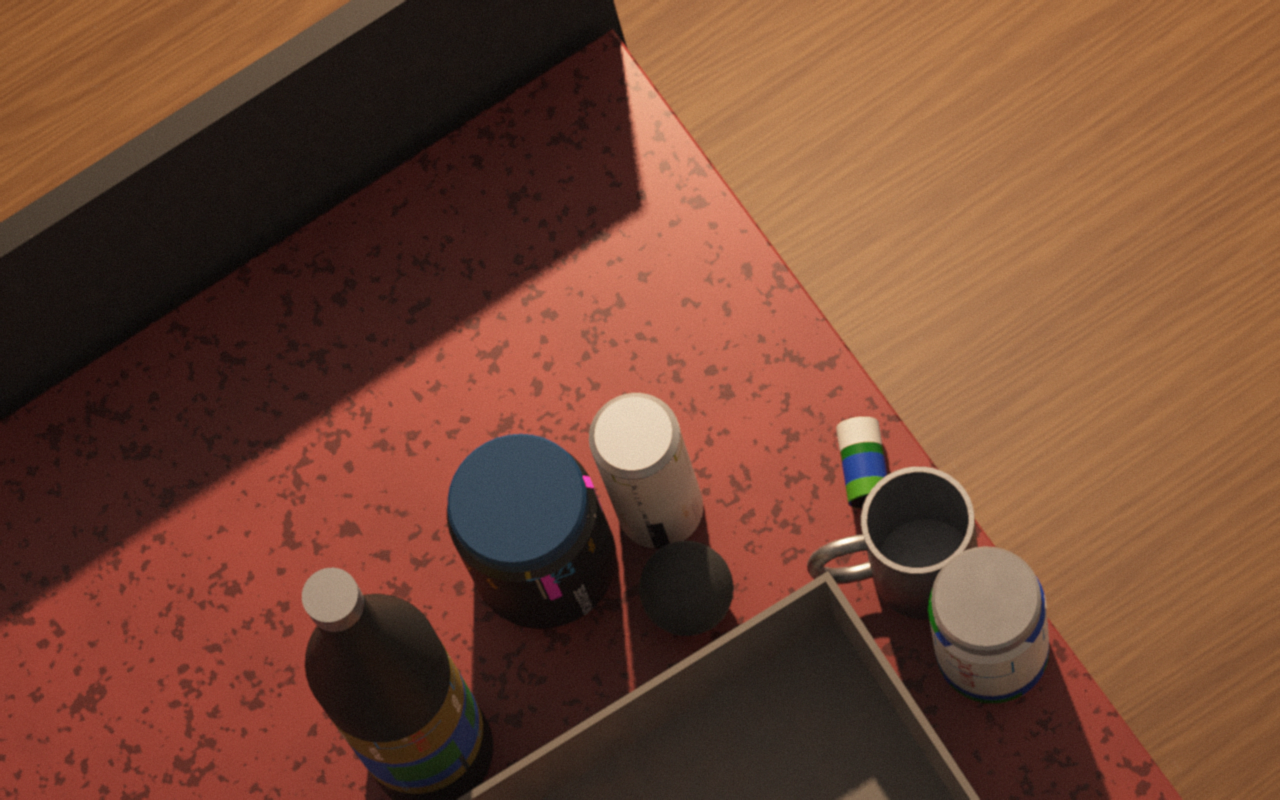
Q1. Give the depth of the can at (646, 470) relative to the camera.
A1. around 2.12m

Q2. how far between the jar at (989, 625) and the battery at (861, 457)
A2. around 0.17m

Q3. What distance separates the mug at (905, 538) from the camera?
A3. around 2.23m

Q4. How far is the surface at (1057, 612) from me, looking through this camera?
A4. around 2.94m

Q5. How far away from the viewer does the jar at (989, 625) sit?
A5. around 2.09m

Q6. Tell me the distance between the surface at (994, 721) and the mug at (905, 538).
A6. around 0.13m

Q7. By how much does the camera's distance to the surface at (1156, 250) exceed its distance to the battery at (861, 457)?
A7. around 0.82m

